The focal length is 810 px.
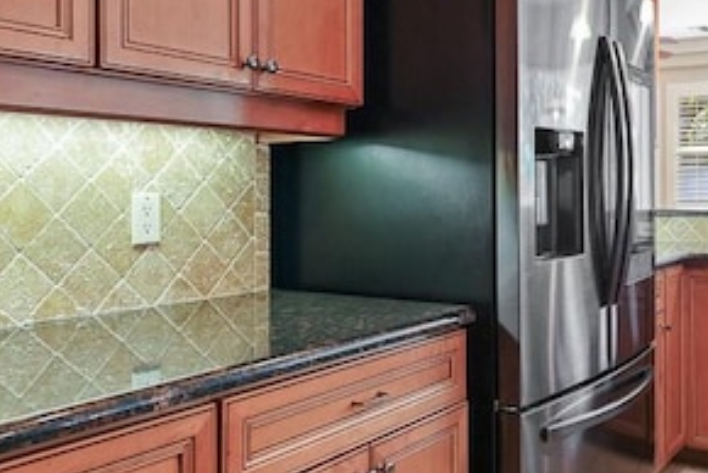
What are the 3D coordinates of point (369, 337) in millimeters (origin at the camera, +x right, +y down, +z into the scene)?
(38, 189, 1561)

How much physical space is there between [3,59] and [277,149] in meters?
0.95

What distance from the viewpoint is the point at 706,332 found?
10.7ft

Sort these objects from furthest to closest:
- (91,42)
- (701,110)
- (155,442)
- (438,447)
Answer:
(701,110)
(438,447)
(91,42)
(155,442)

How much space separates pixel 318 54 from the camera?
1.82 m

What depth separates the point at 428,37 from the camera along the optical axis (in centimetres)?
190

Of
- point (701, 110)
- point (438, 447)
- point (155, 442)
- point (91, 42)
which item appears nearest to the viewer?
point (155, 442)

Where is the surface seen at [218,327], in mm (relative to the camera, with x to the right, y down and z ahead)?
(-258, 177, 1687)

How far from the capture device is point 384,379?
1.62m

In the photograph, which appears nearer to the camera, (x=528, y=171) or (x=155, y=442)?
(x=155, y=442)

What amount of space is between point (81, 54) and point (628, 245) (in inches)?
57.4

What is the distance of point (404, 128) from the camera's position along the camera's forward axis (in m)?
1.95

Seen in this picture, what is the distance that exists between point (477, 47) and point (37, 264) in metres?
1.03

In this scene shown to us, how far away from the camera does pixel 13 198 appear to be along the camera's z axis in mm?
1715

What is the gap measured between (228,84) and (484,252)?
665mm

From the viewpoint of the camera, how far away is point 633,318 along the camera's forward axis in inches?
90.1

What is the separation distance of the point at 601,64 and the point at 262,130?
0.90 metres

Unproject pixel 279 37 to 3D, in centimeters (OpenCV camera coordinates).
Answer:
(-15, -42, 173)

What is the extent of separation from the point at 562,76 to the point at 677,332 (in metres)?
1.73

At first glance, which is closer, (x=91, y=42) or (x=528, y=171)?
(x=91, y=42)

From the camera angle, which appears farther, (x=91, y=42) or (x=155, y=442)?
(x=91, y=42)

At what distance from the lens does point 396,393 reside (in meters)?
1.65

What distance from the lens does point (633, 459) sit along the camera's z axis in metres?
2.30
